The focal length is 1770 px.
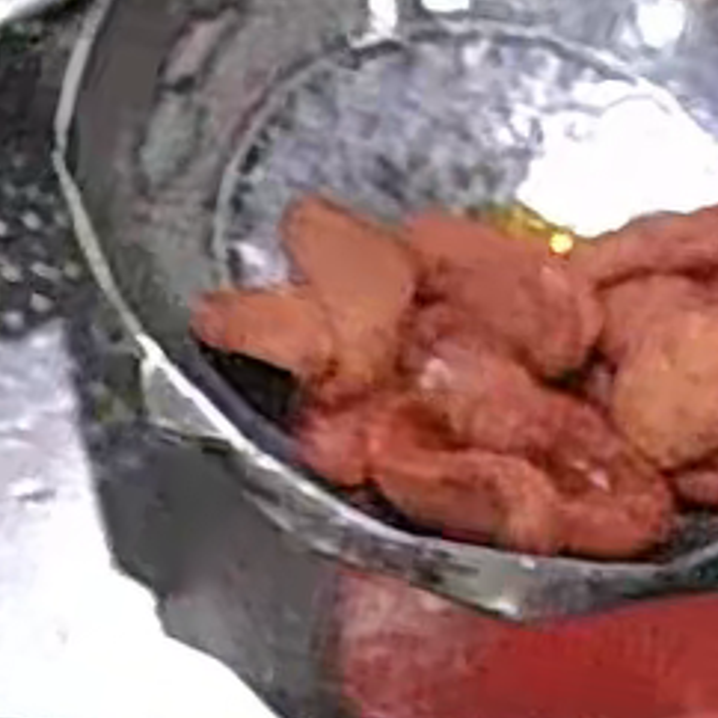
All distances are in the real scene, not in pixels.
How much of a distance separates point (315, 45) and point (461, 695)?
244 mm

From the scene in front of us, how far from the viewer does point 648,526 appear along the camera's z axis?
0.532 m

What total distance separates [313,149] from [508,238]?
7.8 cm

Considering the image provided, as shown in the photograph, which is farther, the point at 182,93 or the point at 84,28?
the point at 182,93

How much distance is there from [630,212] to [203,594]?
0.668ft

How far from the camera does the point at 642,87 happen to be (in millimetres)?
648

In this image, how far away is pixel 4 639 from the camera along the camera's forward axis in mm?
570

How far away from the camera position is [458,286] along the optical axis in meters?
0.605

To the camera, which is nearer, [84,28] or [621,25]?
[84,28]

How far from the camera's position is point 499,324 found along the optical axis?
0.599 m

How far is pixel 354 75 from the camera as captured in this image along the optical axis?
652mm

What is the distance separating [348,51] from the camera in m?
0.652

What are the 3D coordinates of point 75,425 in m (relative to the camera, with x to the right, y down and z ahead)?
(-0.099, 0.023, 0.616)

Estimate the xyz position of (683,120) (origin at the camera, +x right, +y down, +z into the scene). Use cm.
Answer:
(11.5, -8.5, 63.9)

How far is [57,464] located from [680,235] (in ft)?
0.743

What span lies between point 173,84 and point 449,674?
0.224 meters

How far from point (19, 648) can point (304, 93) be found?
223mm

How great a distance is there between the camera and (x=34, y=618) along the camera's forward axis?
1.889 feet

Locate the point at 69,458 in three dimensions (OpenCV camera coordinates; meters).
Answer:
(-0.100, 0.034, 0.609)

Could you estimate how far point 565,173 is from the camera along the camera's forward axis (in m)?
0.649
